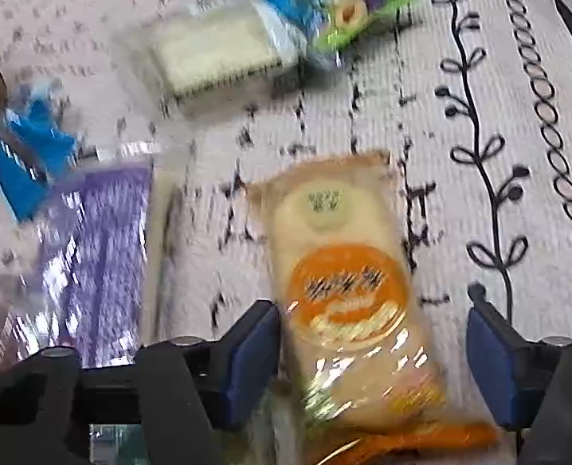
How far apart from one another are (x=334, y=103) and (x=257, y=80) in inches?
1.24

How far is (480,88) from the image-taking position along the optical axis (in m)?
0.203

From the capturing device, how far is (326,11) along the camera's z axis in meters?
0.234

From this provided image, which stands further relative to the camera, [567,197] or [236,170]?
[236,170]

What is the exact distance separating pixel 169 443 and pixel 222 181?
148mm

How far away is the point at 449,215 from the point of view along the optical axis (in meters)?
0.180

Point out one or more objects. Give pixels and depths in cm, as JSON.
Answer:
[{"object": "orange-labelled bread packet", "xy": [349, 286], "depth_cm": 14.9}, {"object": "purple packet", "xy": [98, 254], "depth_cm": 18.2}]

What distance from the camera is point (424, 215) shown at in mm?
184

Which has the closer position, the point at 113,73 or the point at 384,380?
the point at 384,380

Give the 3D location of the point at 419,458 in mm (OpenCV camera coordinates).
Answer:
(32, 58, 141)

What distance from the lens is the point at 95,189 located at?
0.195 m

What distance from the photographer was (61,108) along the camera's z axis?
0.868 ft

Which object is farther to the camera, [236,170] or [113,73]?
[113,73]

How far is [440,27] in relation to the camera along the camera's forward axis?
231 millimetres

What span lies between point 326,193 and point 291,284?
0.031 meters

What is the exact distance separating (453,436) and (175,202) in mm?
124

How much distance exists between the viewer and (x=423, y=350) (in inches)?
5.44

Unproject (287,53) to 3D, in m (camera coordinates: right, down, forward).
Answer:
(0.000, -0.068, 0.221)
